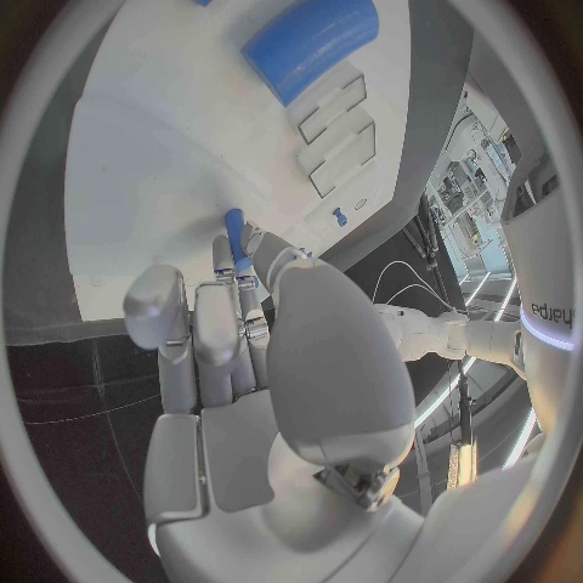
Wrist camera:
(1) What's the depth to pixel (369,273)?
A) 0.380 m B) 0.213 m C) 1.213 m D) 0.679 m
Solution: D) 0.679 m
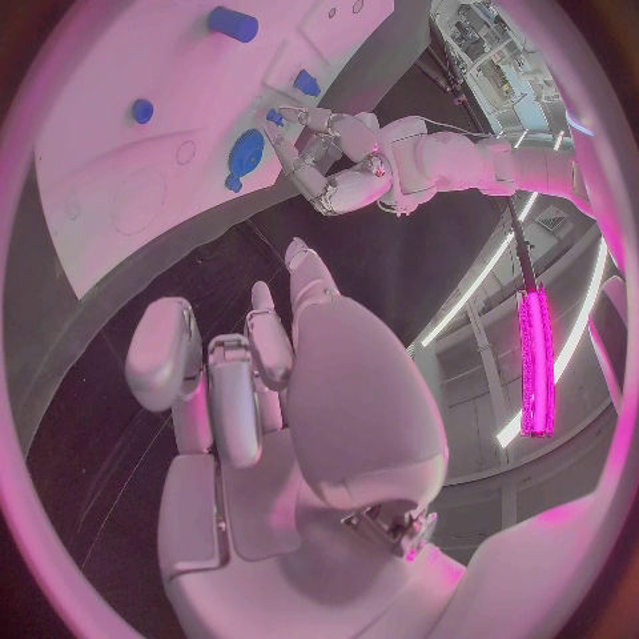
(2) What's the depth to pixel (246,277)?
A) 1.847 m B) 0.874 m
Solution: B) 0.874 m
